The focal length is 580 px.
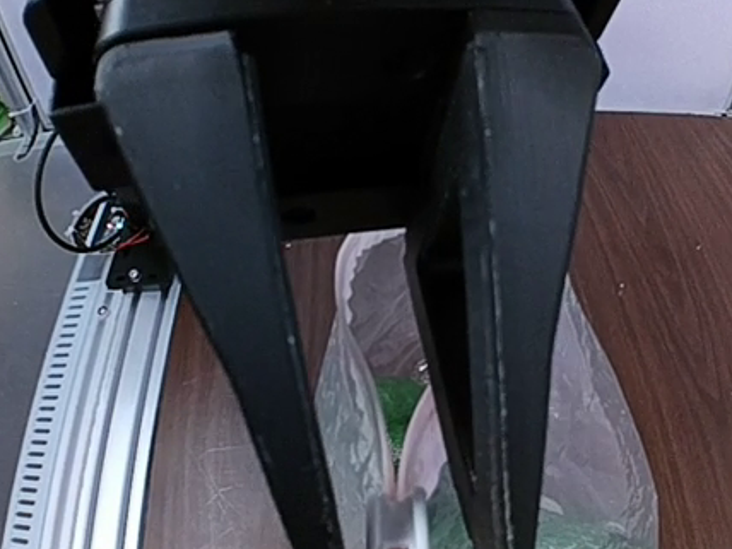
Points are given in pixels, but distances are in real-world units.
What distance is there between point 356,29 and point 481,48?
0.018 m

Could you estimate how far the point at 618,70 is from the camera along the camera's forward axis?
2.191 feet

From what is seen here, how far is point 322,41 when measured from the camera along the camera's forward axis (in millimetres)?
78

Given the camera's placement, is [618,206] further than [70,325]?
Yes

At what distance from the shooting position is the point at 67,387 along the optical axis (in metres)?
0.468

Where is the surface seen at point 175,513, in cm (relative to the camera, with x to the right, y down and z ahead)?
(-14.5, 17.8, 39.5)

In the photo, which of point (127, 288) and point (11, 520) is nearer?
point (11, 520)

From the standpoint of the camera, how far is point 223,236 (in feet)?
0.223

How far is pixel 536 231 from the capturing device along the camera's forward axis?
73 millimetres

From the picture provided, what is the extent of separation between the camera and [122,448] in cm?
43.0

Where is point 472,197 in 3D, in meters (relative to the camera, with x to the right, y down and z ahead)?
(0.014, -0.010, 0.077)

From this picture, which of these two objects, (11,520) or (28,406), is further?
(28,406)

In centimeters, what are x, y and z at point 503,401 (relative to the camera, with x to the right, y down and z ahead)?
(1.8, 1.6, 7.2)

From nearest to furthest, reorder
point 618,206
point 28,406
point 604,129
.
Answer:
1. point 28,406
2. point 618,206
3. point 604,129

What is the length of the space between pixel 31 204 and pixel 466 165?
70.2cm

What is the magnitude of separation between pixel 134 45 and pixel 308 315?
43.8 centimetres

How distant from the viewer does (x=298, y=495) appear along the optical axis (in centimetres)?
6.8

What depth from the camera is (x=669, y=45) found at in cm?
63.8

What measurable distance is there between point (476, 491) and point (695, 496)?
39.3cm

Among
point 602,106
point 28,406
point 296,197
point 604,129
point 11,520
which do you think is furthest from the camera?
point 602,106

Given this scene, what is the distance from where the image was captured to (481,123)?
0.073 m

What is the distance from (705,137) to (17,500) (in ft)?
2.749

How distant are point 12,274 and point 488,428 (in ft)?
2.084
